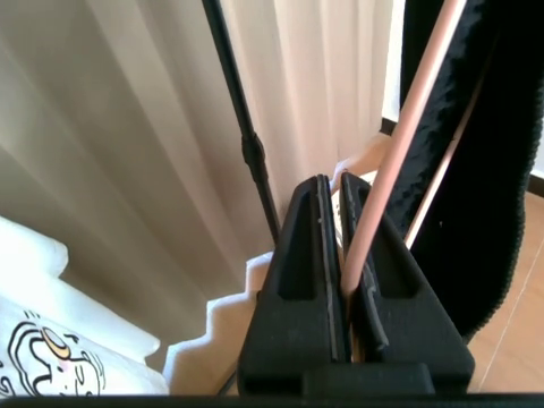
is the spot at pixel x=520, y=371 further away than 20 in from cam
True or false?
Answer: True.
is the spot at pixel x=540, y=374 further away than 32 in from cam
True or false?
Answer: True.
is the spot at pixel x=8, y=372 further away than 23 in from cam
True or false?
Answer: False.
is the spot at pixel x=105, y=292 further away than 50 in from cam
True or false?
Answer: False.
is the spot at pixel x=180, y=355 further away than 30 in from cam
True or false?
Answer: True.
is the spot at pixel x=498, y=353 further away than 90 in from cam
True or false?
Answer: False.
